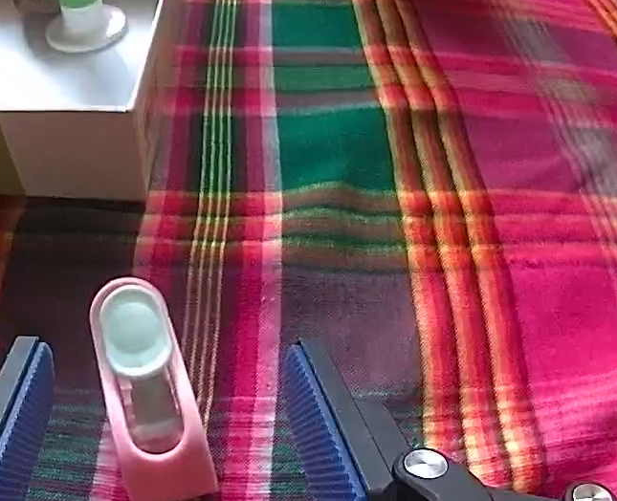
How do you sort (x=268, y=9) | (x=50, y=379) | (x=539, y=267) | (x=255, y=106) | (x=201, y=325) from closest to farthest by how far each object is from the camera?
(x=50, y=379) → (x=201, y=325) → (x=539, y=267) → (x=255, y=106) → (x=268, y=9)

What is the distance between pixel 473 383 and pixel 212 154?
104 mm

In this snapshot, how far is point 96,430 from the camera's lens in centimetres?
12.6

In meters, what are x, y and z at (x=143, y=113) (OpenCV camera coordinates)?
(-0.044, -0.037, 0.150)

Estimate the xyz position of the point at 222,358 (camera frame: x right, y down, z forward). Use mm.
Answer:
(-20, 26, 142)

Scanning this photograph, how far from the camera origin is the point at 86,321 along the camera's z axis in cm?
14.2

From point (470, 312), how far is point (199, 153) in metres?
0.095

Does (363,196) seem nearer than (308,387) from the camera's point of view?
No

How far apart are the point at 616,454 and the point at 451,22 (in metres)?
0.190

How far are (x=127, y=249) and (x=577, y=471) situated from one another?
0.443 ft

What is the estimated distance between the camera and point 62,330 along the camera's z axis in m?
0.140

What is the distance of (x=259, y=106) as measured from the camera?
0.647 ft

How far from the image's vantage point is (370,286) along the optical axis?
15.9cm

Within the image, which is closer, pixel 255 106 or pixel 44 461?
pixel 44 461

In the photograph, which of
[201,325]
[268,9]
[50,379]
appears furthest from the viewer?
[268,9]

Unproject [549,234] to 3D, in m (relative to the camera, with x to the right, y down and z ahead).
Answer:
(0.078, -0.004, 0.177)

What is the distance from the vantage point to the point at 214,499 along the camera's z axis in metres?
0.121

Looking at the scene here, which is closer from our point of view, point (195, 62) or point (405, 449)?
point (405, 449)

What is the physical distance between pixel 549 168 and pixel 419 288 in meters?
0.075

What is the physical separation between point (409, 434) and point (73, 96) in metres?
0.155

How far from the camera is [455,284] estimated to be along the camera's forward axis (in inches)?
6.39

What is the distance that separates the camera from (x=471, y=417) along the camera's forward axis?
0.459ft

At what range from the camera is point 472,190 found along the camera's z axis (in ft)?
0.603
